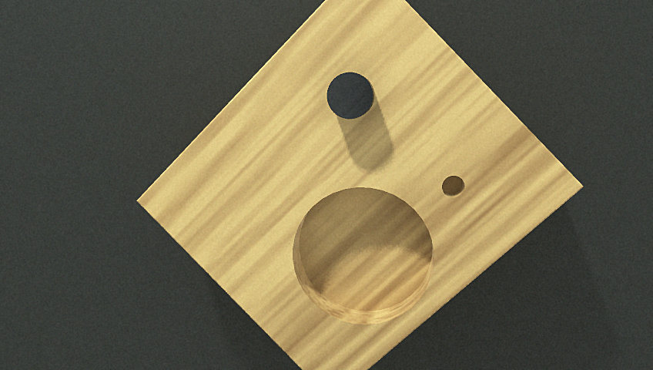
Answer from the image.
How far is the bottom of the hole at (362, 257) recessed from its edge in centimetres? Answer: 1.1
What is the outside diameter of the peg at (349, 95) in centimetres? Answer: 1.3
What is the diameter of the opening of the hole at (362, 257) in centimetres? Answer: 4.4
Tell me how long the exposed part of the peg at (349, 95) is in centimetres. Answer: 0.8
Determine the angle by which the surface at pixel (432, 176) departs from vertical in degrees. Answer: 90
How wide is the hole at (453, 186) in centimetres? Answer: 0.7
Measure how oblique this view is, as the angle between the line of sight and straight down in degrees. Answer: 12
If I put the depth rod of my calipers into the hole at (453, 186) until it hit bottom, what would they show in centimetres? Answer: 0.6
